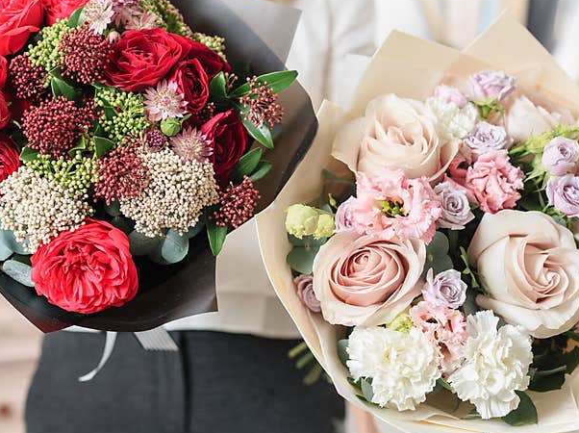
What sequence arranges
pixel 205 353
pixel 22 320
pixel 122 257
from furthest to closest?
pixel 22 320 > pixel 205 353 > pixel 122 257

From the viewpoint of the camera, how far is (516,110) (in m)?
0.72

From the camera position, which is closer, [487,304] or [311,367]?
[487,304]

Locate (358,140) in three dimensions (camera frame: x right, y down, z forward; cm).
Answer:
(6, -7, 69)

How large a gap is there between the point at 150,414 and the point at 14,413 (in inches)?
39.6

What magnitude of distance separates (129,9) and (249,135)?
15 centimetres

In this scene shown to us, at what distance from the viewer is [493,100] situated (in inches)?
28.2

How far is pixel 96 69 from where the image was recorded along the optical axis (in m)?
0.62

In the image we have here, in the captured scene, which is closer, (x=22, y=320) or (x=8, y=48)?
(x=8, y=48)

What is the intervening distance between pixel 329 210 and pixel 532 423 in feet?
0.82

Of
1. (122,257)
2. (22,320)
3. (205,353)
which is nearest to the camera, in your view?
(122,257)

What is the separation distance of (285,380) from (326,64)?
43 cm

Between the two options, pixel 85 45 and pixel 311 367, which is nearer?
pixel 85 45

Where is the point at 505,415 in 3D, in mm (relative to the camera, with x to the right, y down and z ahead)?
(179, 165, 647)

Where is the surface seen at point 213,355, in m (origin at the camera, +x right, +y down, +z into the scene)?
(-0.10, 0.18, 0.99)

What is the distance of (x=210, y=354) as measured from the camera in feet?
3.25

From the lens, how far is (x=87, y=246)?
61 centimetres

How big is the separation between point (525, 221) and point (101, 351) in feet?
1.97

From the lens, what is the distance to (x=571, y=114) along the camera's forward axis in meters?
0.77

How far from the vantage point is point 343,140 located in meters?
0.69

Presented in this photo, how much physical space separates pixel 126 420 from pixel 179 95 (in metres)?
0.55

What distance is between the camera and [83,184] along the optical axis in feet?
2.02

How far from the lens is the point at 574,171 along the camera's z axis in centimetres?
68
